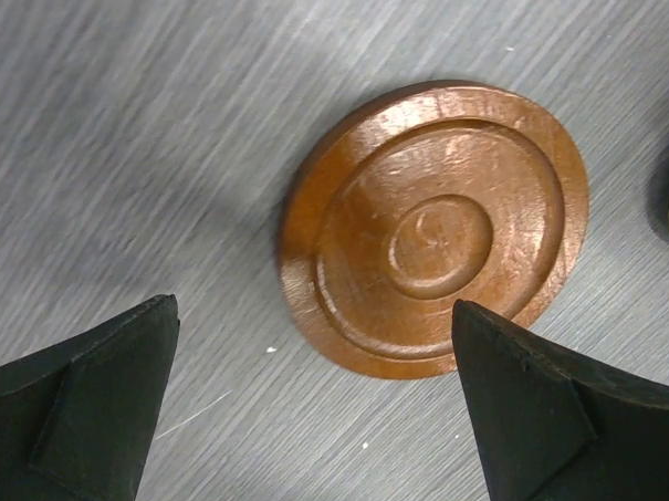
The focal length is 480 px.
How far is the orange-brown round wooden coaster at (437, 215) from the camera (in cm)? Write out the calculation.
True size ≈ 10.4 cm
Opposite edges: (291, 306), (571, 142)
Size in the image = √((571 − 291)² + (306 − 142)²) = 324 px
Depth = focal length × true size / size in the image = 480 × 10.4 / 324 = 15.4 cm
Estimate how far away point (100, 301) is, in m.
0.154
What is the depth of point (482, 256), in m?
0.167
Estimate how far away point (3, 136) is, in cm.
12.7
